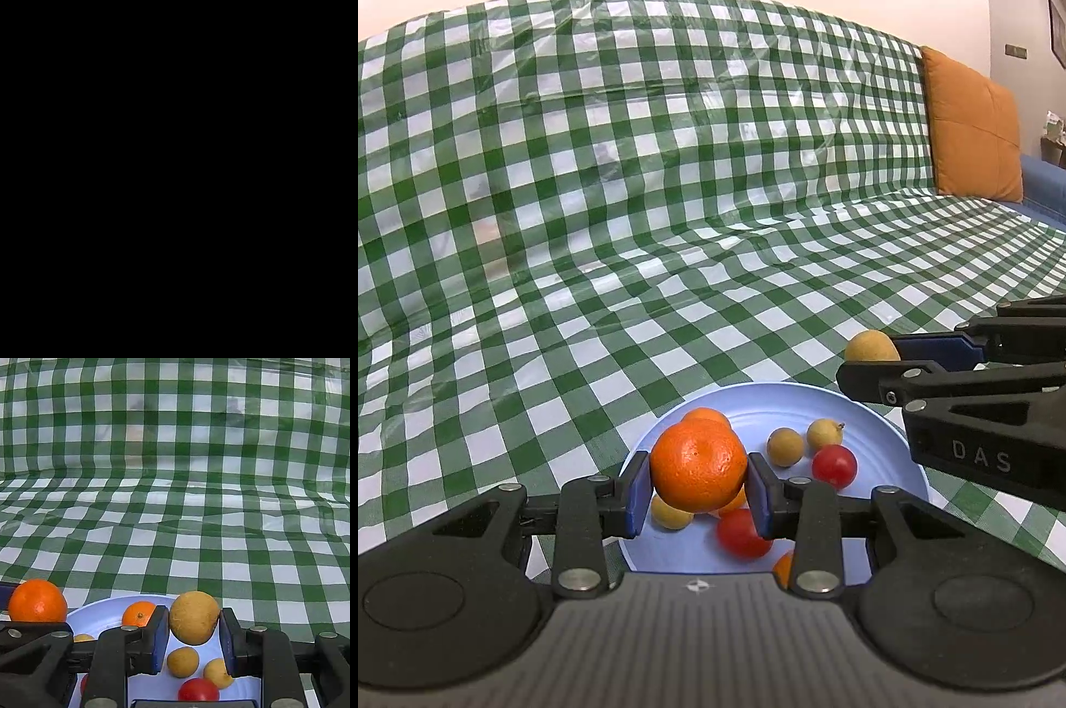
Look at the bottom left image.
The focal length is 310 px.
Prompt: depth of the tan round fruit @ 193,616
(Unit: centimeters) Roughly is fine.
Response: Close to 13 centimeters.

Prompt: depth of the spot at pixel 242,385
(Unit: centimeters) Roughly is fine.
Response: Close to 53 centimeters.

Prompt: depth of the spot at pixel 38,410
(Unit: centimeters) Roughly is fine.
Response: Close to 57 centimeters.

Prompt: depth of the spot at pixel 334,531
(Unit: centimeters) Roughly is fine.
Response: Close to 45 centimeters.

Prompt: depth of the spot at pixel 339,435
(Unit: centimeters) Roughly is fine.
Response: Close to 52 centimeters.

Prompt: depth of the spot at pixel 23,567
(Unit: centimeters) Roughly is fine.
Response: Close to 38 centimeters.

